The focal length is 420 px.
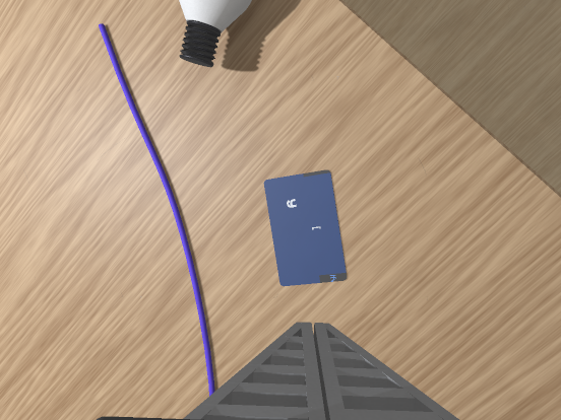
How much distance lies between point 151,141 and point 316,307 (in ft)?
0.64

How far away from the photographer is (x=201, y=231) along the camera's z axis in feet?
1.15

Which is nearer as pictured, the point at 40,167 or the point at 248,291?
the point at 248,291

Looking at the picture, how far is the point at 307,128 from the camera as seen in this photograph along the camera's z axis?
31.7 centimetres

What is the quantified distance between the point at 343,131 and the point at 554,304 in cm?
18.9

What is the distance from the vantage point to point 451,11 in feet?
2.85

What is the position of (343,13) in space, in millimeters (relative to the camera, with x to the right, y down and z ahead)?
(46, -145, 301)

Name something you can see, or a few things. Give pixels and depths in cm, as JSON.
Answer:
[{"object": "card", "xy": [305, 228], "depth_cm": 32.4}]

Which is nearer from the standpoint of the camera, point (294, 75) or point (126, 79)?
point (294, 75)

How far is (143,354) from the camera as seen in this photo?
0.38 meters

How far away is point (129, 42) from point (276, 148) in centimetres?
15.9

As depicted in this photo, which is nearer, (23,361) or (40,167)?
(40,167)

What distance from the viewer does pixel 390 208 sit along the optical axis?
0.30 metres

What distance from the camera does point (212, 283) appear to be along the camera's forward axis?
352 millimetres

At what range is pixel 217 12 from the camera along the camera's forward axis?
285 millimetres

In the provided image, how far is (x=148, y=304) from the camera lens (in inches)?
14.60

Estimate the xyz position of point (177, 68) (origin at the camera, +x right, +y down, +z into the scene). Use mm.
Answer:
(-85, -117, 342)

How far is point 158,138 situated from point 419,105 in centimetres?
21.2
